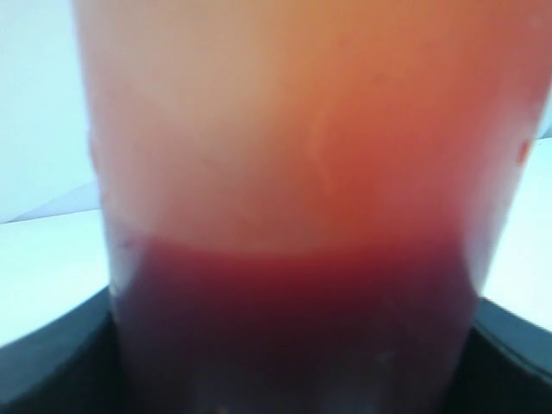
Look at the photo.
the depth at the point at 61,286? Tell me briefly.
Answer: Roughly 29.7 cm.
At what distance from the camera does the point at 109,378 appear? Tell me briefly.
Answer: 8.0 cm or so.
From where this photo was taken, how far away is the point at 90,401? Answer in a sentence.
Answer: I'd say 7.4 cm.
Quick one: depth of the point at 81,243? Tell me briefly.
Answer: Maybe 34.7 cm.
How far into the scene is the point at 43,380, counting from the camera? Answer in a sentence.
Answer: The camera is 6.0 cm from the point at 43,380.
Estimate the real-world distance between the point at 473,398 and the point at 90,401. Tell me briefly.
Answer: Best guess: 6.8 cm.
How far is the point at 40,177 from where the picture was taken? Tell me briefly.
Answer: Approximately 36.3 cm.
